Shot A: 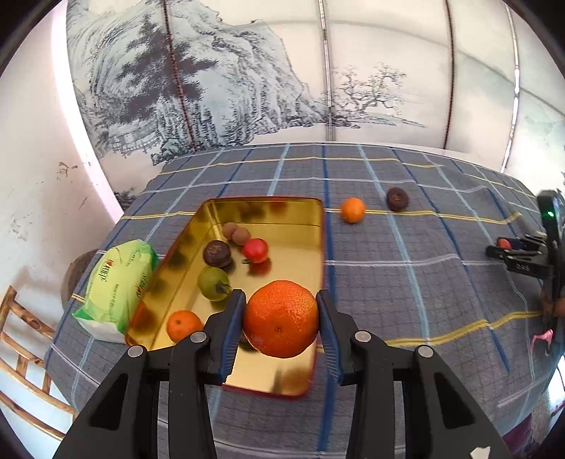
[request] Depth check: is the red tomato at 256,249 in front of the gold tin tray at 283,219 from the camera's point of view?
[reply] Yes
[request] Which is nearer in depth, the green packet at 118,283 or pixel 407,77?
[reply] green packet at 118,283
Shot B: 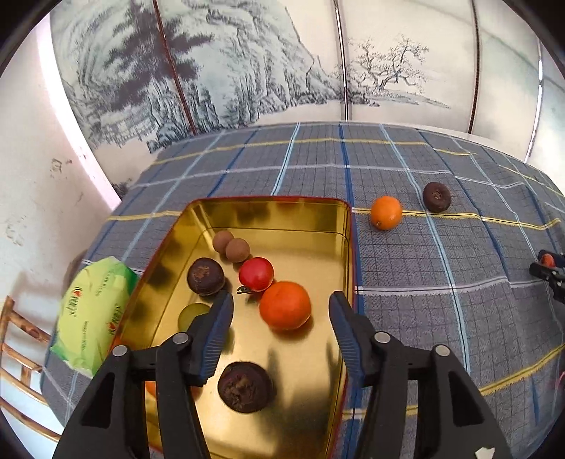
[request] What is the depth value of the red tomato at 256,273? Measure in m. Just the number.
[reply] 0.18
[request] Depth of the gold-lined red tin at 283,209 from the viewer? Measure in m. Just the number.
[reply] 0.21
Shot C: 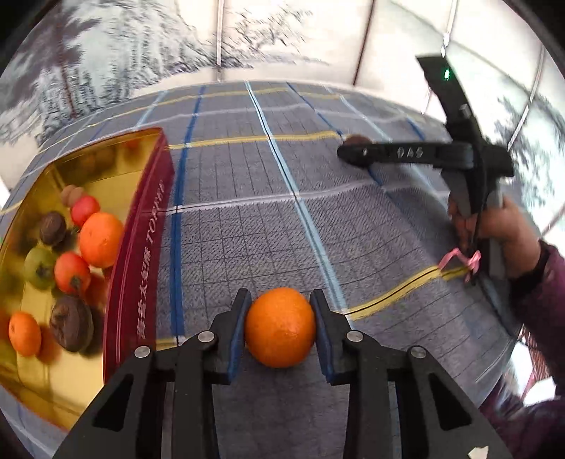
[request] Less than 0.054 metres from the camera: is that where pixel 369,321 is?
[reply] No
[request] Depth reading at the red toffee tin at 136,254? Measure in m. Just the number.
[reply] 0.10
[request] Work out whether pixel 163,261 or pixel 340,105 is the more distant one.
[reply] pixel 340,105
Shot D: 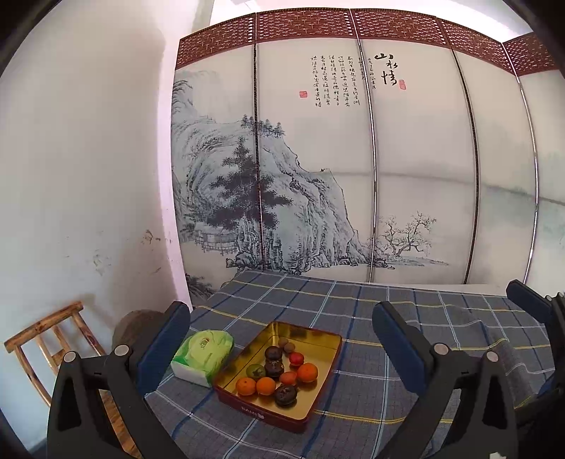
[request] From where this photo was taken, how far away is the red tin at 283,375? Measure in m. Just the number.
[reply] 0.35
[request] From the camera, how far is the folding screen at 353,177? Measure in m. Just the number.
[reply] 0.82
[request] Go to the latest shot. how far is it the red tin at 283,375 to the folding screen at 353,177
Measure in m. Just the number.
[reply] 0.75
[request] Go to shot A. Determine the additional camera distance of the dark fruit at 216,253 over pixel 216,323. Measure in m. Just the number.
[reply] 0.18
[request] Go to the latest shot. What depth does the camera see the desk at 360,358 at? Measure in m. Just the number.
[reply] 0.40
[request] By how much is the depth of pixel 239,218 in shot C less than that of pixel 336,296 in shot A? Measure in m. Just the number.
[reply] 0.06
